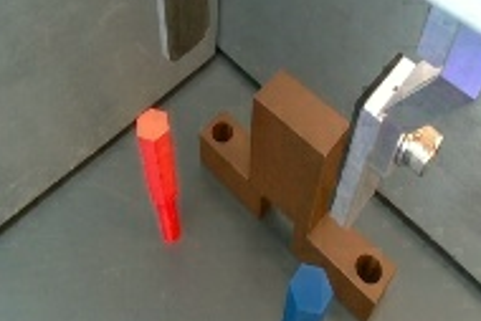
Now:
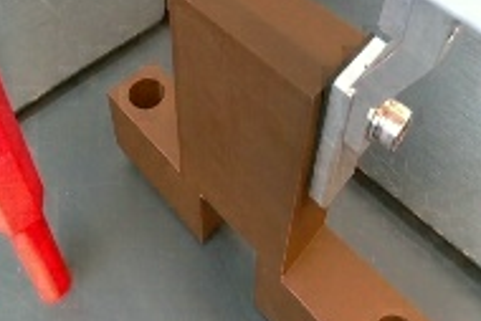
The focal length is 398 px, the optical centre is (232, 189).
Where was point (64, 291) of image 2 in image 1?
[177, 236]
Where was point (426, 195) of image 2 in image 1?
[384, 181]
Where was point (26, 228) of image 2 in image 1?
[169, 202]
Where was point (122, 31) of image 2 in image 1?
[189, 65]
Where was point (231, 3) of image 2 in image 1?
[280, 93]
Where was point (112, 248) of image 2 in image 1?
[200, 212]
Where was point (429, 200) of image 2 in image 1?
[385, 184]
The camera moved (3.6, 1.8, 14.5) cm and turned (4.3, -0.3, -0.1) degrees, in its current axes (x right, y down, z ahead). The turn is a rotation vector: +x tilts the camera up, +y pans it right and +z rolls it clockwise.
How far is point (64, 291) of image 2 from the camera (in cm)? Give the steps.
Match in image 1: (177, 236)
Lens distortion: small, but non-square pixels can throw off triangulation
Estimated depth ≈ 19.1 cm
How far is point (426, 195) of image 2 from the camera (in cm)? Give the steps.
Match in image 1: (384, 181)
Lens distortion: small
With the camera's turn undone = (384, 181) rotated by (-4.3, 0.3, 0.1) degrees = (387, 211)
Parallax in x = 387 − 426 = -39 px
Pixels from centre = 387 − 232 = 155 px
Depth = (focal length × move right − pixels from centre × move ahead) / parallax = (398 × 3.6 − 155 × 14.5) / (-39) = (1432.8 − 2247.5) / (-39) = -814.7 / (-39) = 20.9 cm
